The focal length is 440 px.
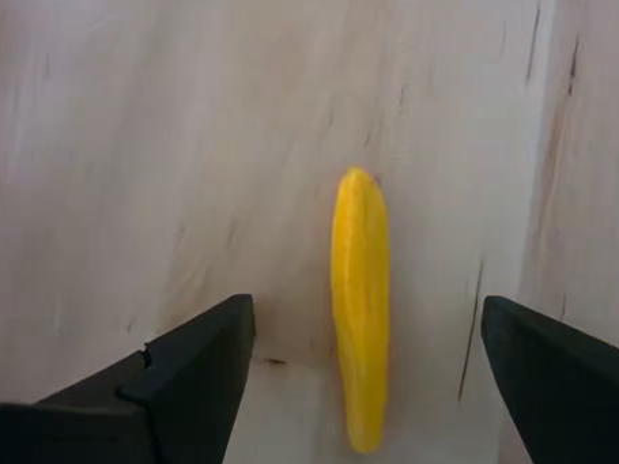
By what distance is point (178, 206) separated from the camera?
0.369 ft

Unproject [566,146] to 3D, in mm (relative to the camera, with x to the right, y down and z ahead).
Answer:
(70, -23, 116)

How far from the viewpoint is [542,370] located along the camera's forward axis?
0.260 feet

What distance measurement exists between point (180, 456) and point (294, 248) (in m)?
0.056

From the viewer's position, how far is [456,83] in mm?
118

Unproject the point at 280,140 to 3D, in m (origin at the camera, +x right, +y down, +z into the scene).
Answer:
(-0.007, -0.024, 0.115)

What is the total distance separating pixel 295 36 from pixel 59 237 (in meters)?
0.080

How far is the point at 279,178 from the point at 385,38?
0.049 m

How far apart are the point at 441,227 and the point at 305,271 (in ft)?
0.121

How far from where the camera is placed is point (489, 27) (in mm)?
121

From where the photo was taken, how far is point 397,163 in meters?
0.115

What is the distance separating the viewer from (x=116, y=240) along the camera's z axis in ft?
0.364

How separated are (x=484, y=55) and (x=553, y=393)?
3.51 inches

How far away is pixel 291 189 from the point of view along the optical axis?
11.4cm

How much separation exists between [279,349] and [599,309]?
83 millimetres

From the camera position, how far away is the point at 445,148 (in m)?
0.116

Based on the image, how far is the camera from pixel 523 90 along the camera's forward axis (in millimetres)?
118

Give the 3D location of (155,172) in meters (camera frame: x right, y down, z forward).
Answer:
(-0.039, -0.015, 0.114)
